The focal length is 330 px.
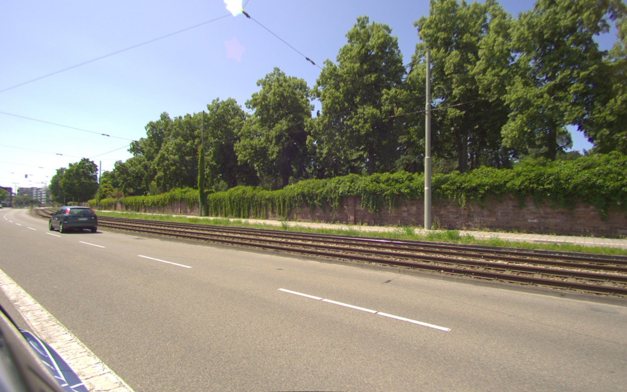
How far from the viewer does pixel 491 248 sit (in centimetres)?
1134

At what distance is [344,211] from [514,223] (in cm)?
1023

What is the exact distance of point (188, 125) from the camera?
50929 mm

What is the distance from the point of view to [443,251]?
34.6 ft

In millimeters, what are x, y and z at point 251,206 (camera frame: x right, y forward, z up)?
(-5507, 31369, -1120)

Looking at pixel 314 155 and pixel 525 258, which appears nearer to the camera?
pixel 525 258

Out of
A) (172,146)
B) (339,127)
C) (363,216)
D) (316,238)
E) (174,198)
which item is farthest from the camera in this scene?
(172,146)

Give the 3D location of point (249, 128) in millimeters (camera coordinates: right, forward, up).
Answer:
(-6520, 35648, 7036)

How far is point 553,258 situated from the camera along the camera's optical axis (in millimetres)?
9031

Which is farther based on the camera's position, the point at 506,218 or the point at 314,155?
the point at 314,155

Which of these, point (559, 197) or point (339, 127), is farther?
point (339, 127)

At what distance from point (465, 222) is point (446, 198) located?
5.40 feet

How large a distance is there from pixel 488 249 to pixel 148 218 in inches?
1152

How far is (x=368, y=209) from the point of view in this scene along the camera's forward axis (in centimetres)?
2140

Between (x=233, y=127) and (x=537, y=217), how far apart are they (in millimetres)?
39400

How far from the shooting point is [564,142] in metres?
18.2

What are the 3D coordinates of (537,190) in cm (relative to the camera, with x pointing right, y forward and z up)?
(1092, 1553, 18)

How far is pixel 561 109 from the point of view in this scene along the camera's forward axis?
55.3 ft

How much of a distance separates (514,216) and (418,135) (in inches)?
507

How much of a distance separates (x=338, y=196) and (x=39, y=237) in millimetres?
16250

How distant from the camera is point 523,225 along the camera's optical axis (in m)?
16.0

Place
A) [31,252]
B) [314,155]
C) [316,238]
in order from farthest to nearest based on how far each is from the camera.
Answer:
[314,155], [316,238], [31,252]

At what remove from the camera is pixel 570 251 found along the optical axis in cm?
1002
